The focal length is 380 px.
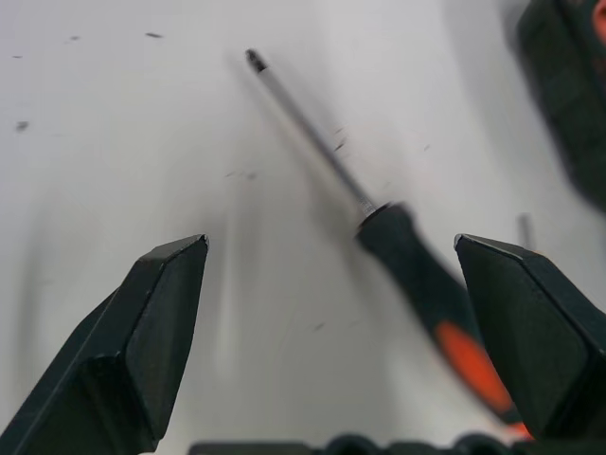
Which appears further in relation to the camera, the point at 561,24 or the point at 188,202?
the point at 561,24

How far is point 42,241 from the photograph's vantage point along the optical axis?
5.16 inches

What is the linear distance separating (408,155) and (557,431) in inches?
4.65

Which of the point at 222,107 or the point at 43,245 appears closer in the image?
the point at 43,245

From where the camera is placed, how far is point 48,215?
0.134 meters

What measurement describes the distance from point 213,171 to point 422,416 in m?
0.119

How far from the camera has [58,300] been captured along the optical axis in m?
0.126

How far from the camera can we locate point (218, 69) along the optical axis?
0.161 metres

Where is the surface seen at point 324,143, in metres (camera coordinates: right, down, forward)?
(0.009, -0.036, 0.158)

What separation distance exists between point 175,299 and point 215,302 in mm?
56

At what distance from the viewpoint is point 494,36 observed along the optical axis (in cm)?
18.9

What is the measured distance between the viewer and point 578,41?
167 mm

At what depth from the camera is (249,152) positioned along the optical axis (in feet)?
0.500

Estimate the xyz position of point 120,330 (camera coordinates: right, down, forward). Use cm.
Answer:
(-3.0, 1.7, 6.1)

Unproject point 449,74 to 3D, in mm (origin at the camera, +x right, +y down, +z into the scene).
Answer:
(70, -74, 179)

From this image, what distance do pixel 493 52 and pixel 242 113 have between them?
130 millimetres

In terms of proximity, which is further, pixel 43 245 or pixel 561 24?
pixel 561 24

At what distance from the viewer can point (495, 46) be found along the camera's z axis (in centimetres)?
18.7

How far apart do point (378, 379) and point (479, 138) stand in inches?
4.54

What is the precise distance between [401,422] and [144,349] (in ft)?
0.333

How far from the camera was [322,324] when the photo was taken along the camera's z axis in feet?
0.449
